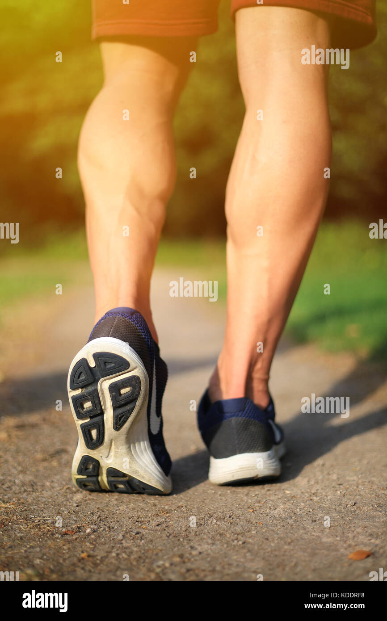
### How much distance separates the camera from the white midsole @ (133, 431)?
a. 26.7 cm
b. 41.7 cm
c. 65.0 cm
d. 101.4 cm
d.

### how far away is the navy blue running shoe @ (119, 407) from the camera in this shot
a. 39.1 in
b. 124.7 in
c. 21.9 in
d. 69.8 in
a.

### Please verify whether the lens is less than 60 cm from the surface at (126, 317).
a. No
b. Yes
a.

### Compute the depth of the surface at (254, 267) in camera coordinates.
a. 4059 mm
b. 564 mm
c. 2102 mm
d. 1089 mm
d.

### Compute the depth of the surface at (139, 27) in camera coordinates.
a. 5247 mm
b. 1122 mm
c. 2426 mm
b.

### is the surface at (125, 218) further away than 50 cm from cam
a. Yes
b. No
a.

